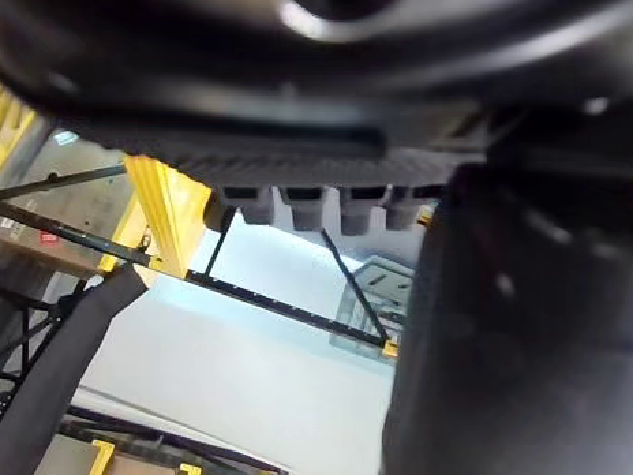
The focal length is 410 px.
(1) How far is the surface at (555, 277) from me, looking through this camera?
Solution: 46 mm
(2) What's the distance from my viewpoint to the surface at (449, 358)?
Solution: 54 mm
(3) The surface at (408, 462) — depth?
Solution: 58 mm
(4) Checking: how far is the surface at (446, 81) from the surface at (433, 300)?
Solution: 28 mm
(5) From the camera, how far is the surface at (169, 71)?
Solution: 54 mm
